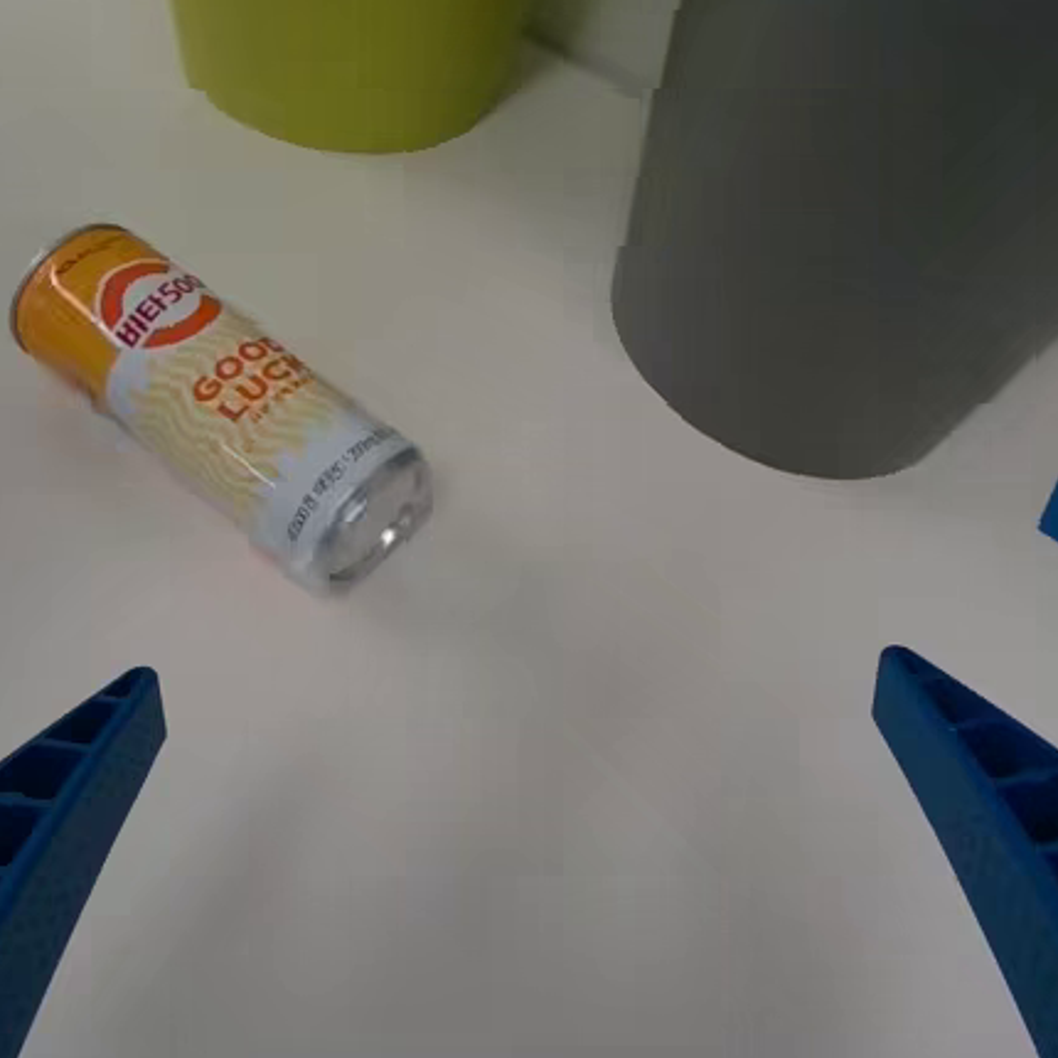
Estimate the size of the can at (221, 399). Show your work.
Actual size ≈ 14.1 cm
Endpoints: (47, 251), (396, 548)
Size in pixels = √((396 - 47)² + (548 - 251)²) = 458 px
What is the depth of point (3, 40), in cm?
43.2
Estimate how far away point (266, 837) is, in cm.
25.1
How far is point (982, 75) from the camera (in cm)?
22.8
